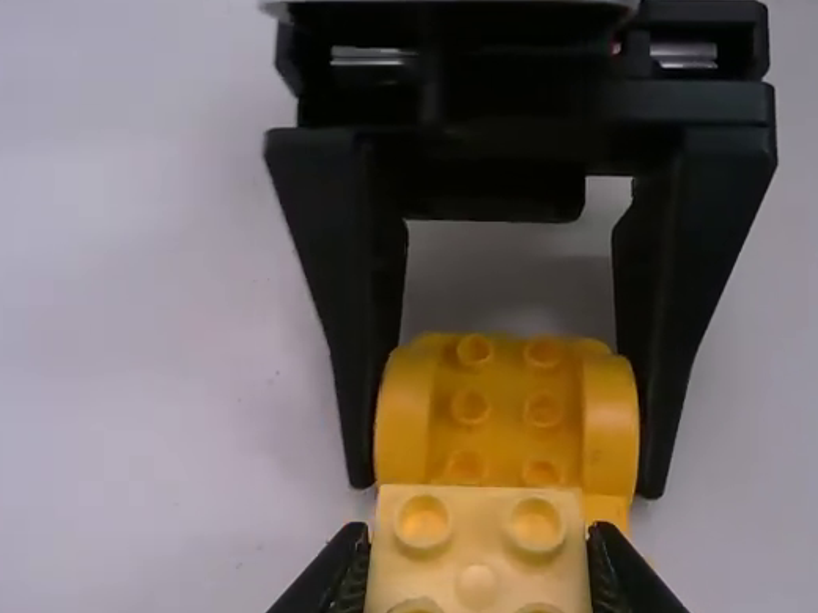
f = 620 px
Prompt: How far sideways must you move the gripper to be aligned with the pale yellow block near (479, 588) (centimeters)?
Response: right by 0.1 centimetres

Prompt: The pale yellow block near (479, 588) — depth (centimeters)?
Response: about 9.0 centimetres

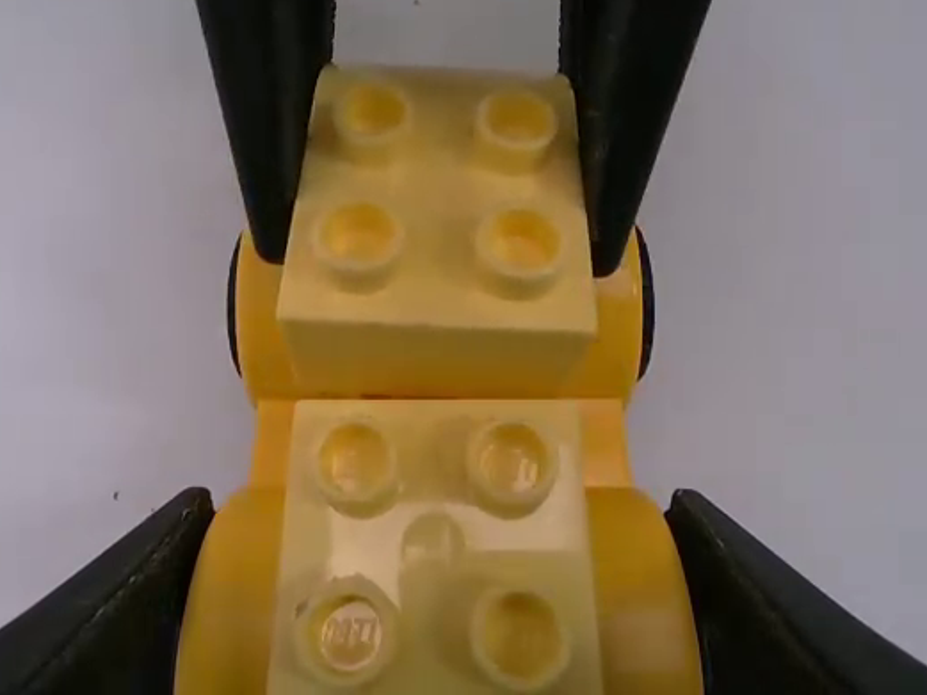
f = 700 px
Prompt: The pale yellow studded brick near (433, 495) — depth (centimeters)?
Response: about 7.4 centimetres

